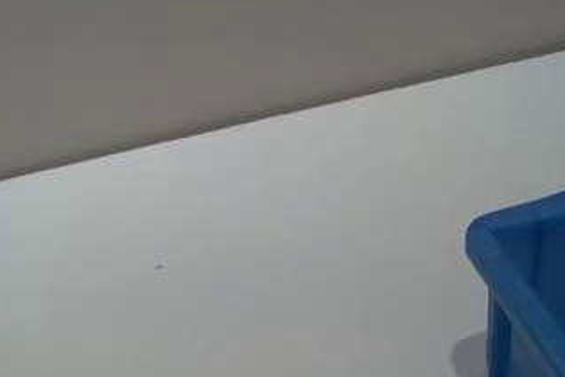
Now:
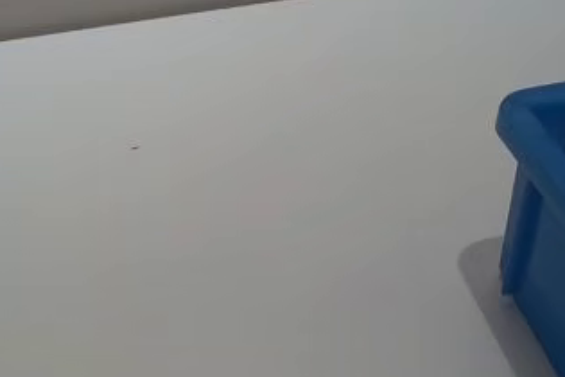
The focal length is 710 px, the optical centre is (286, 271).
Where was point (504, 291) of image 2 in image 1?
out of view
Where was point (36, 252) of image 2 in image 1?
[76, 370]
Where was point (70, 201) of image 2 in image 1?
[104, 320]
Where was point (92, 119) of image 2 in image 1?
[119, 240]
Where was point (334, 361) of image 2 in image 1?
out of view
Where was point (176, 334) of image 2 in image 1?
out of view
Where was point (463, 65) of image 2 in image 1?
[451, 165]
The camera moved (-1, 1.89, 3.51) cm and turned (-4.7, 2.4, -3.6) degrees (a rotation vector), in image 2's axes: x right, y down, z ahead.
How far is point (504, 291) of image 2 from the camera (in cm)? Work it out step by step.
Same point in image 1: out of view, so can't triangulate
Depth ≈ 25.1 cm
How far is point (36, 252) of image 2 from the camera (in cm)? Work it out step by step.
Same point in image 1: (76, 370)
Lens distortion: small
With the camera's turn undone = (76, 370) rotated by (4.7, -2.4, 3.6) degrees = (41, 298)
Shift in y = 298 - 252 = 46 px
Pixels from centre = 298 - 271 = 27 px
Depth = (focal length × move down - pixels from centre × move ahead) / shift = (710 × 1.89 - 27 × 3.51) / 46 = (1341.9 - 94.77) / 46 = 1247.13 / 46 = 27.1 cm
